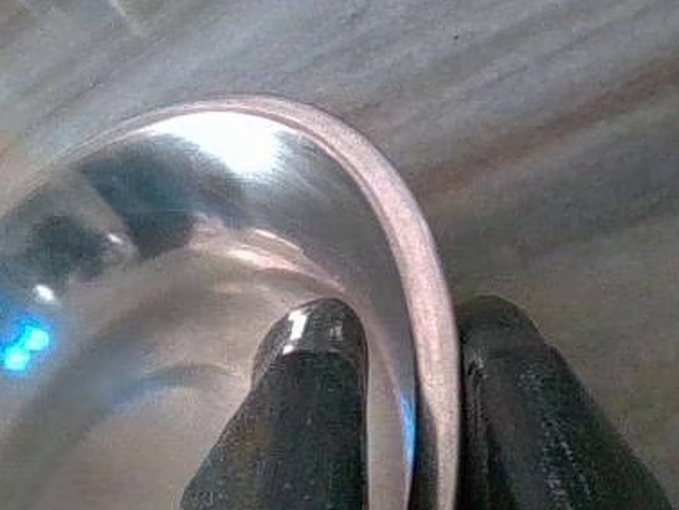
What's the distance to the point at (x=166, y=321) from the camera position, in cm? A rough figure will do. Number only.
17
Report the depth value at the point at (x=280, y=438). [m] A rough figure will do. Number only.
0.07
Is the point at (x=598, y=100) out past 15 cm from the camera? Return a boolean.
false
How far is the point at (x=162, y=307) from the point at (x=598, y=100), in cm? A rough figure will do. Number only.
11
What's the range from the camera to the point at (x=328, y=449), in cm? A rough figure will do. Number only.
7
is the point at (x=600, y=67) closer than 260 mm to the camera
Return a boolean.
true
